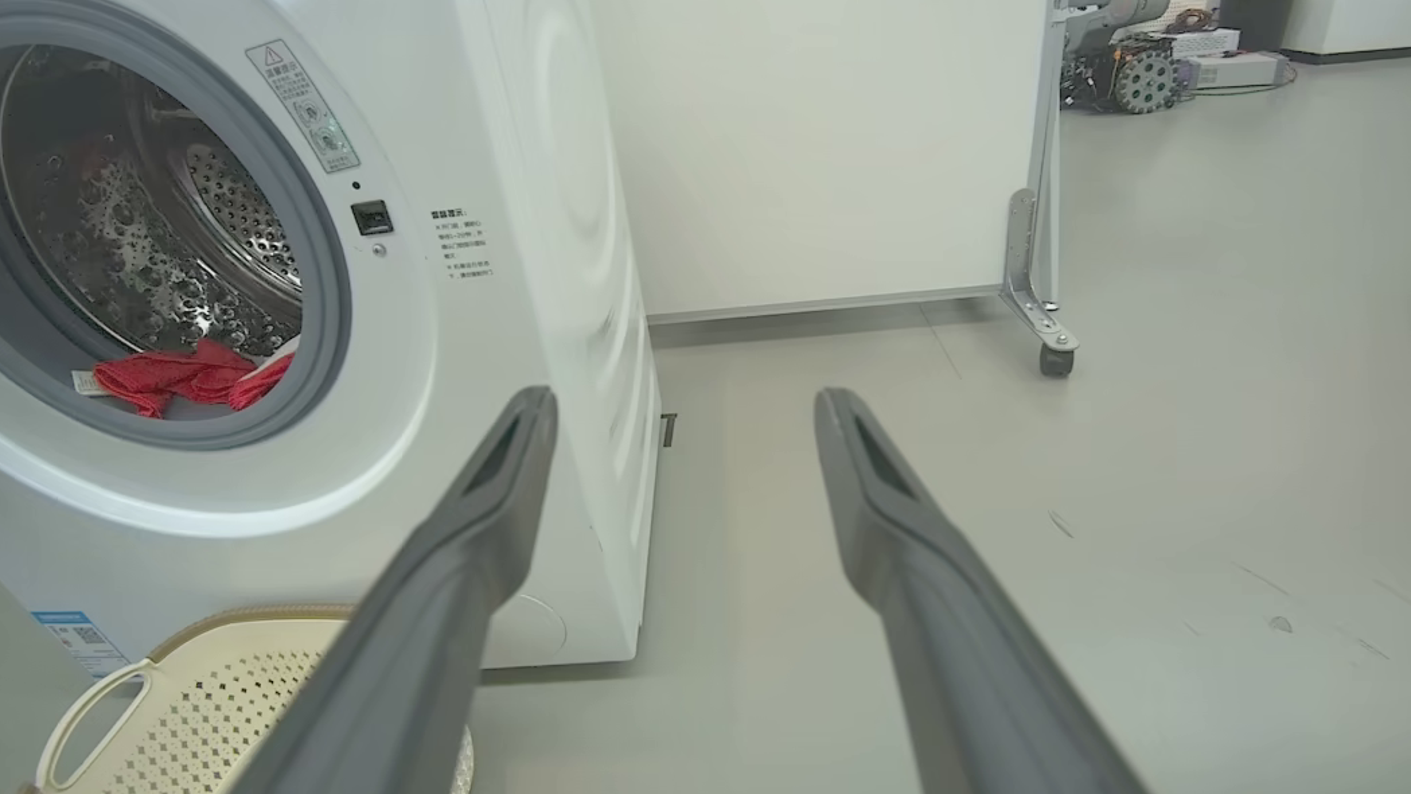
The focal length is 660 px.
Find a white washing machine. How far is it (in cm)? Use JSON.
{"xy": [527, 132], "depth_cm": 44.0}
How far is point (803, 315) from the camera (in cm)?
119.7
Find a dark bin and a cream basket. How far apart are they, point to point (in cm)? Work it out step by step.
Dark bin: pixel (1261, 10), depth ≈ 204.3 cm
Cream basket: pixel (188, 723), depth ≈ 55.7 cm
Gap across the image ≈ 281.5 cm
Depth gap = 204.3 − 55.7 = 148.6 cm
Distance = √(gap across the image² + depth gap²) = √(281.5² + 148.6²) = 318.3 cm
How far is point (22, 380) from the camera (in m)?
0.492
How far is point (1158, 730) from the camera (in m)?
0.508
